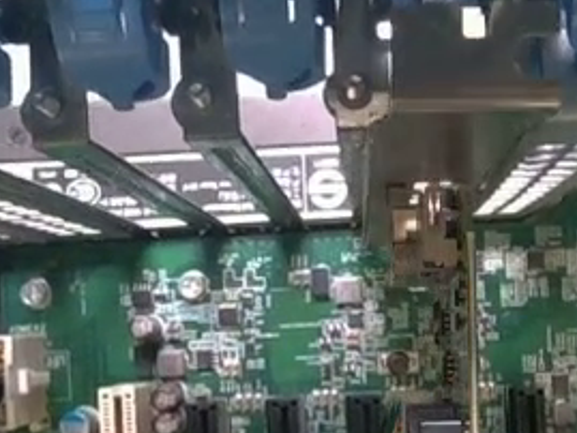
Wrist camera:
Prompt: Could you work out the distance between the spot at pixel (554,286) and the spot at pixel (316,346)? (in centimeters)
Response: Taking depth into account, the spot at pixel (554,286) and the spot at pixel (316,346) are 6.4 centimeters apart.

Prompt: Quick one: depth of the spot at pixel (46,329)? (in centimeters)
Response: Looking through the camera, the spot at pixel (46,329) is about 22.7 centimeters away.

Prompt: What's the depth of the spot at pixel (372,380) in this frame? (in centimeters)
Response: The spot at pixel (372,380) sits 21.7 centimeters from the camera.

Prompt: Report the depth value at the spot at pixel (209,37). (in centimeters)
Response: Measured from the camera, the spot at pixel (209,37) is 11.5 centimeters away.

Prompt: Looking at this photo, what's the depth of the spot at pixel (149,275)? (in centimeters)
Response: The image puts the spot at pixel (149,275) at a depth of 22.6 centimeters.

